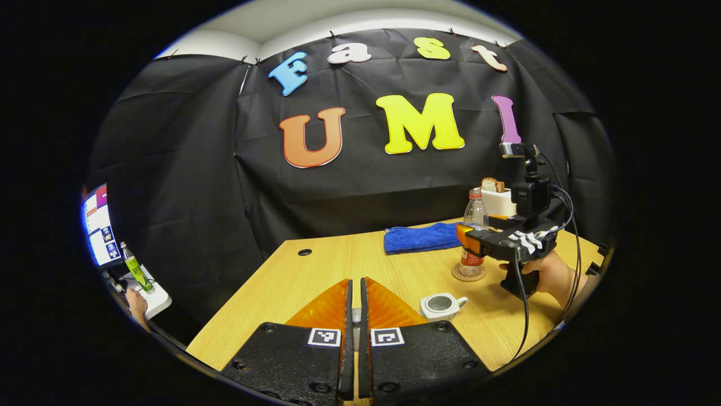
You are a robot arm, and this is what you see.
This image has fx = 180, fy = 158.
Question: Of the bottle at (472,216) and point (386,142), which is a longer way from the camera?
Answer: point (386,142)

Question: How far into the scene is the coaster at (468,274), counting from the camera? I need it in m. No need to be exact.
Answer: 0.34 metres

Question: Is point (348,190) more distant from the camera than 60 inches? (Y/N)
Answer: N

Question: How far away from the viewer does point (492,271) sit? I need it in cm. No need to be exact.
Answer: 33 centimetres

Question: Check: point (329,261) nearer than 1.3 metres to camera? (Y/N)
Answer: Y

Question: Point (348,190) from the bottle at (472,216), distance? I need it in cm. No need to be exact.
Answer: 50 centimetres

